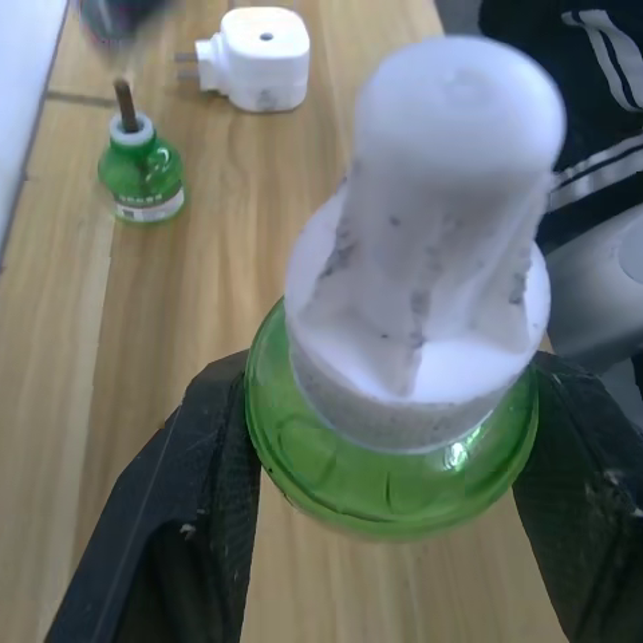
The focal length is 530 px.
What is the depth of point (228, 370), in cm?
7.8
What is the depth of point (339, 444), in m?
0.07
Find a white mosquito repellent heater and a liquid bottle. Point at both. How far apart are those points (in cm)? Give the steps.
White mosquito repellent heater: at (259, 55), depth ~ 31.0 cm
Liquid bottle: at (142, 168), depth ~ 26.2 cm
Difference in the image plane ~ 9.5 cm
Depth difference = 31.0 - 26.2 = 4.8 cm
Total distance = sqrt(difference in the image plane**2 + depth difference**2) = sqrt(9.5**2 + 4.8**2) = 10.6 cm
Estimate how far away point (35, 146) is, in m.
0.30
